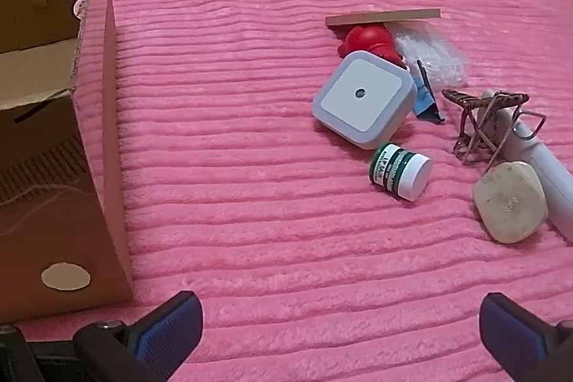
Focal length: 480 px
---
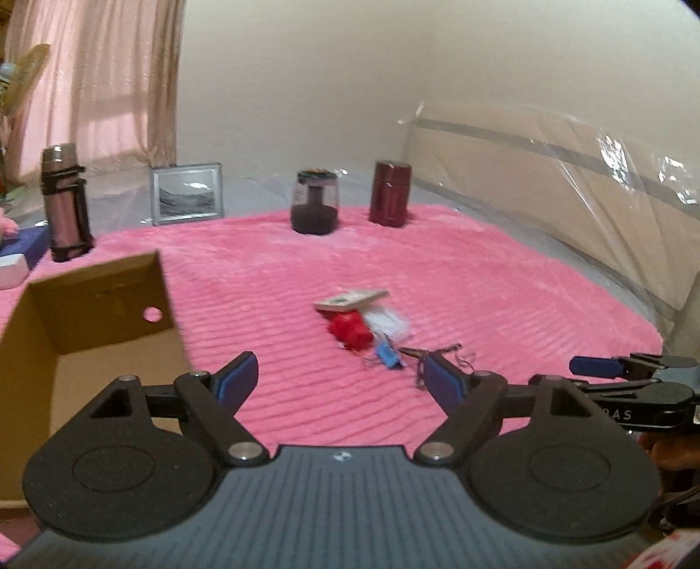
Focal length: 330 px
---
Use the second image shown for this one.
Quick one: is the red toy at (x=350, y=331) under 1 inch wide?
No.
